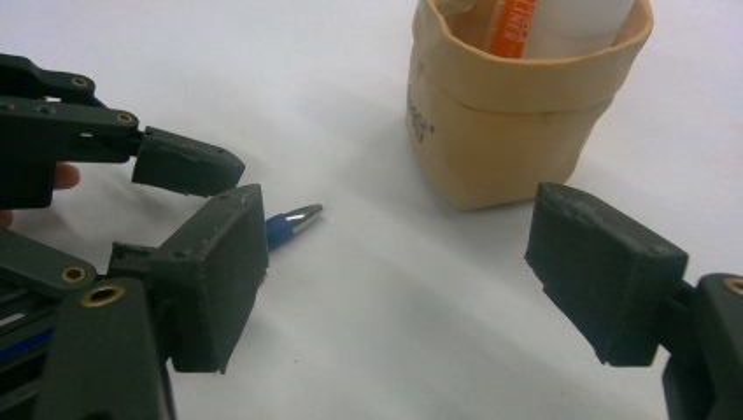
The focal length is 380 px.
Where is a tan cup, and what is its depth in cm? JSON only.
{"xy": [503, 114], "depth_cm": 11.6}
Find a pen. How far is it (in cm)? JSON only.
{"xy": [284, 224], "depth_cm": 15.7}
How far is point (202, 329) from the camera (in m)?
0.070
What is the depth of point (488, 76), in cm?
10.7
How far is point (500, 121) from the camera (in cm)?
11.9
